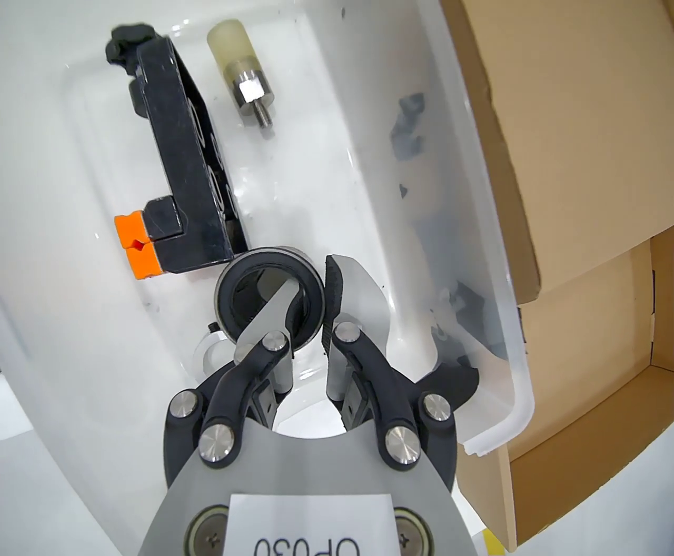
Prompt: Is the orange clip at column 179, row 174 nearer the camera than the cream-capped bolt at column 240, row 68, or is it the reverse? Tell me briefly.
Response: Looks like the orange clip.

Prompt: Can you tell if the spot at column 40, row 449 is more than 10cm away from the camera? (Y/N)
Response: Y.

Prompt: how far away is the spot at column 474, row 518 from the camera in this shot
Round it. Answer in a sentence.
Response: The camera is 25cm from the spot at column 474, row 518.

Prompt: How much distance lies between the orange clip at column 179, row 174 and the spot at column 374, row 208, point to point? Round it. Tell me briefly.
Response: About 13cm.

